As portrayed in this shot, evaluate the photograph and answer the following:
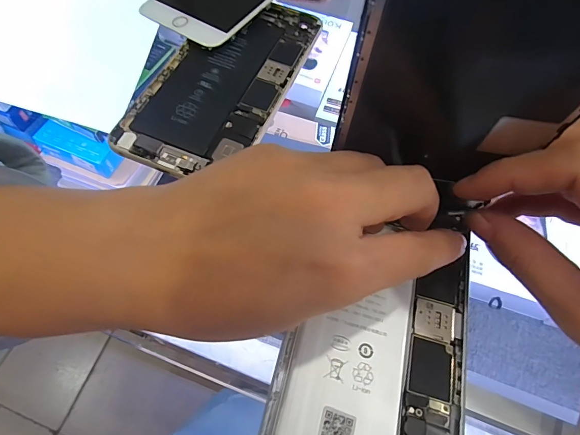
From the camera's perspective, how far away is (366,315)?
0.531 ft

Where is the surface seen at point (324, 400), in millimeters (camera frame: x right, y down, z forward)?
(13, 74, 144)

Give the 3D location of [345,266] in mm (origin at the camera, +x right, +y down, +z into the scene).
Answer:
(16, 15, 108)

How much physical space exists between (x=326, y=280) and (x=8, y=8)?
589 millimetres

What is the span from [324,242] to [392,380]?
0.265ft

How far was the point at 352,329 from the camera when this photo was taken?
158 mm

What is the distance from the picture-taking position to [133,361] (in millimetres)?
989

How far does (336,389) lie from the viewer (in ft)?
0.479

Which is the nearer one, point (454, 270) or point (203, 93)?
point (454, 270)

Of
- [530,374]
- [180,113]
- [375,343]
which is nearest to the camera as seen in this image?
[375,343]

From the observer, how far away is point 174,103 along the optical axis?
0.209 m

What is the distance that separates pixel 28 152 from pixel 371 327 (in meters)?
0.173

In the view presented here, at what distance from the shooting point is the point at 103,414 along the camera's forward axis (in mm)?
928

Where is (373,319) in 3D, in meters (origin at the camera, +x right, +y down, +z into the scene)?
(0.037, 0.046, 0.161)

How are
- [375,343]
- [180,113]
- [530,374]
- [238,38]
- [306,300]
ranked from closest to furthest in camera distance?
[306,300], [375,343], [180,113], [238,38], [530,374]

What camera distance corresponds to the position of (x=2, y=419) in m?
0.816

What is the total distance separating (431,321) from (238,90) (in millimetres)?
168

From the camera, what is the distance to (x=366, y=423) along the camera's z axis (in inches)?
5.58

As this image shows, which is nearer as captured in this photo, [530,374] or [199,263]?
[199,263]

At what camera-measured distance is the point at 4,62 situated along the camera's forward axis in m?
0.464

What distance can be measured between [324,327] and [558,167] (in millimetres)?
104

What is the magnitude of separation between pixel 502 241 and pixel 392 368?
6.9cm
